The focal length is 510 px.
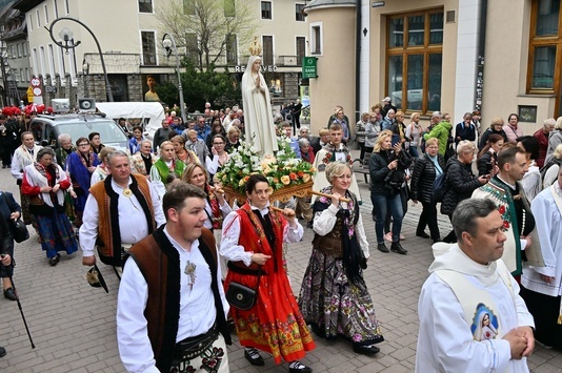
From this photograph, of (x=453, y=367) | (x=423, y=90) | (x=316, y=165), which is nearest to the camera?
(x=453, y=367)

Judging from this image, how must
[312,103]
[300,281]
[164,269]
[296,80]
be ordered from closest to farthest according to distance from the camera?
[164,269] → [300,281] → [312,103] → [296,80]

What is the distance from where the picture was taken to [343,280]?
5.02 m

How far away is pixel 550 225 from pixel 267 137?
453cm

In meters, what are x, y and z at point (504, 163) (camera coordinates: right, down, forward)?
(2.05, -0.21, 4.57)

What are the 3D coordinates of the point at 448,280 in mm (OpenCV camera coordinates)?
(809, 451, 2420)

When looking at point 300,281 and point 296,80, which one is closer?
point 300,281

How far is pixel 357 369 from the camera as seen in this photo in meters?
4.82

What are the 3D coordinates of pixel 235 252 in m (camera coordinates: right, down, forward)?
(-0.38, 0.56, 4.40)

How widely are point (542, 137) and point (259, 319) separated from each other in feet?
25.0

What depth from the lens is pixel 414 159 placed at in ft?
28.3

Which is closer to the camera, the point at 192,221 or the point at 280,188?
the point at 192,221

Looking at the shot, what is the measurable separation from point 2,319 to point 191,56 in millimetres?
36160

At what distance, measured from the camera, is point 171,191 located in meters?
3.16

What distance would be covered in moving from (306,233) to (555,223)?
17.6 feet

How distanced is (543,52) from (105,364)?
45.1 ft

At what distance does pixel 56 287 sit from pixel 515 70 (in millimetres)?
12720

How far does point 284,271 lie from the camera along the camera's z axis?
15.6ft

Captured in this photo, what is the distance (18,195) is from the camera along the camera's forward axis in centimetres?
1448

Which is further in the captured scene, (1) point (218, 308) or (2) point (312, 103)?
(2) point (312, 103)

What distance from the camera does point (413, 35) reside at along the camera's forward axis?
58.4 feet

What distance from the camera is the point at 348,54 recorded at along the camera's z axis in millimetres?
20265

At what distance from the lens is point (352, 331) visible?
5110 mm
